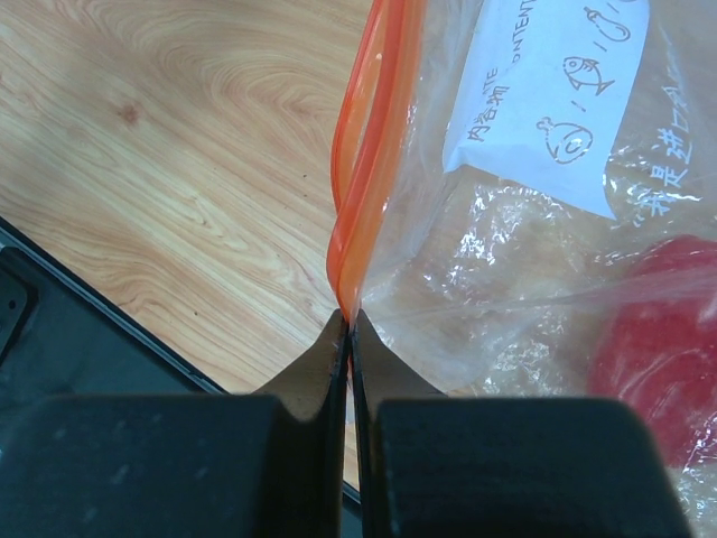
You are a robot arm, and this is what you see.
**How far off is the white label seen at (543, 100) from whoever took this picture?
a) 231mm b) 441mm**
a

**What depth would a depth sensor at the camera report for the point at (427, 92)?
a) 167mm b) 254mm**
b

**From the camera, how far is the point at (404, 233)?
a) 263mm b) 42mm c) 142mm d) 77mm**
a

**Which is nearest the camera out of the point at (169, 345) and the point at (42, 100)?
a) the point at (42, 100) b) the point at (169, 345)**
b

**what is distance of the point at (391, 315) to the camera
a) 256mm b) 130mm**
a

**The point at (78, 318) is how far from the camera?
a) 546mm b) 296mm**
b

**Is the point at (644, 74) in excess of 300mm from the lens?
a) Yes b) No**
b

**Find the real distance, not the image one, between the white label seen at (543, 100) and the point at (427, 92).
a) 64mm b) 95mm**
a

